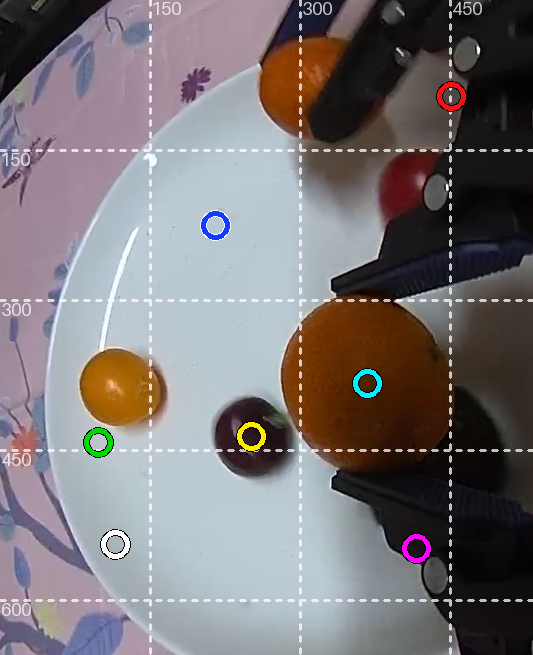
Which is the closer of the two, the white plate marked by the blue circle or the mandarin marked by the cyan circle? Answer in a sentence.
Depth-wise, of the white plate marked by the blue circle and the mandarin marked by the cyan circle, the nearer is the mandarin.
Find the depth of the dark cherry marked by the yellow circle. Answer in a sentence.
The camera sees the dark cherry marked by the yellow circle at a depth of 162 mm.
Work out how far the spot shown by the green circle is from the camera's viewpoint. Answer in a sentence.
The depth of the spot shown by the green circle is 215 mm.
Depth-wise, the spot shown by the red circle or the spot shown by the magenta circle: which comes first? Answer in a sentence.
When the spot shown by the red circle and the spot shown by the magenta circle are compared by distance to the camera, the closer is the spot shown by the magenta circle.
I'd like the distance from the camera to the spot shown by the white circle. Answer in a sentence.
The camera is separated from the spot shown by the white circle by 185 mm.
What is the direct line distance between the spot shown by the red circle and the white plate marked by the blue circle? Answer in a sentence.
In the real scene, the spot shown by the red circle and the white plate marked by the blue circle are separated by 126 mm, point to point.
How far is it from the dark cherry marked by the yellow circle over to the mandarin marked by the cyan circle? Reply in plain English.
Straight-line distance, the dark cherry marked by the yellow circle to the mandarin marked by the cyan circle: 72 mm.
